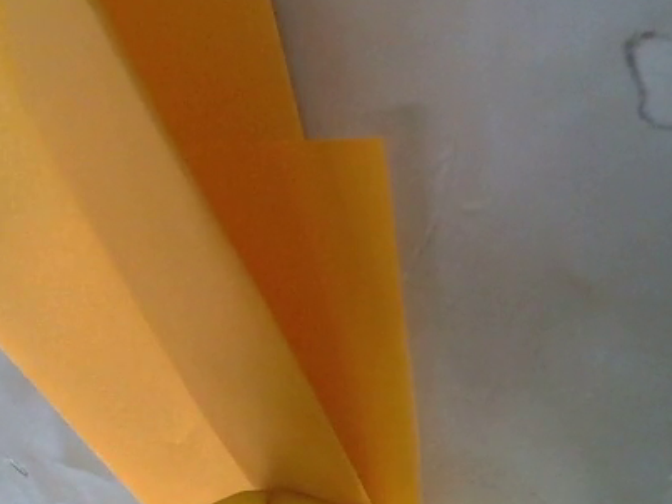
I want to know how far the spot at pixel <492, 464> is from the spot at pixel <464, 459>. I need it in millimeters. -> Roughly 3 millimeters.
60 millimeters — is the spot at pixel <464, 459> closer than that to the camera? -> no
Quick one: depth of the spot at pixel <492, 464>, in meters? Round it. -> 0.08 meters or so.
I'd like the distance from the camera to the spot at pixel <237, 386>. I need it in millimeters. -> 89 millimeters or so.
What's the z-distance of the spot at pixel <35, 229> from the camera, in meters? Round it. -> 0.10 meters, roughly.
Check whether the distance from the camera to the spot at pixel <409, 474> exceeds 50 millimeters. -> yes
